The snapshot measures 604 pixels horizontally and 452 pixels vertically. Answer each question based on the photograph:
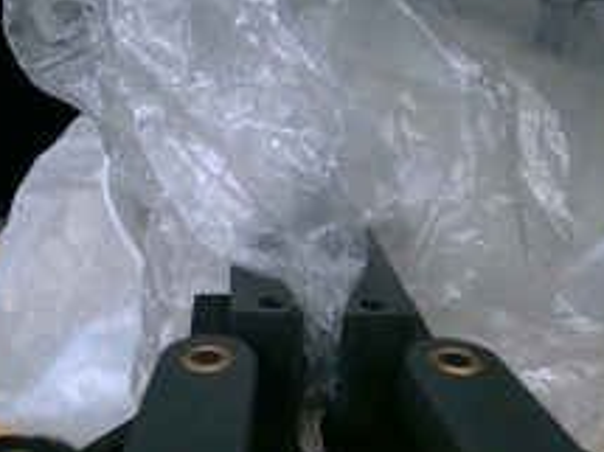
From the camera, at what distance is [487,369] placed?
74mm

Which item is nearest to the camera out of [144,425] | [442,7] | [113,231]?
[144,425]

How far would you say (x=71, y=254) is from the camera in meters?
0.221

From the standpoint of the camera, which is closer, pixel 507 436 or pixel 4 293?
pixel 507 436

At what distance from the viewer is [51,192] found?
0.234 metres

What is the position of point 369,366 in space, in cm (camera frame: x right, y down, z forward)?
(0.9, 1.9, 8.2)

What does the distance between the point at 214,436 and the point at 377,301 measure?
0.109 feet

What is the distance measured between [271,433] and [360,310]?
0.82 inches

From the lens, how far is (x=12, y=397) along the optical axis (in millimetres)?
179

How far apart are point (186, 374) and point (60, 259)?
0.169 metres

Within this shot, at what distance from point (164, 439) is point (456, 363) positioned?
37 millimetres

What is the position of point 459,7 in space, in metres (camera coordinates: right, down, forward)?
(0.073, -0.103, 0.298)

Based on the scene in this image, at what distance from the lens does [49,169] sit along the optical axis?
24.2 cm

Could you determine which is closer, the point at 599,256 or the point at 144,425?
the point at 144,425

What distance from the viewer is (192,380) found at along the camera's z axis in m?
0.068

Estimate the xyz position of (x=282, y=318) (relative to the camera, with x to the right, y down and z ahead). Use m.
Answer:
(-0.003, 0.012, 0.082)

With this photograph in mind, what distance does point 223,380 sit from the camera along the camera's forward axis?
2.72 inches

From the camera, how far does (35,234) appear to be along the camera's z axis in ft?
0.742

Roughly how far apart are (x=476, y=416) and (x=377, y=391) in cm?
1.9

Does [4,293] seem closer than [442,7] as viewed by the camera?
Yes

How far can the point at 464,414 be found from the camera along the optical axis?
0.213 ft

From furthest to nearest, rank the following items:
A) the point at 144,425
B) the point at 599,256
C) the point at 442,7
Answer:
the point at 442,7
the point at 599,256
the point at 144,425
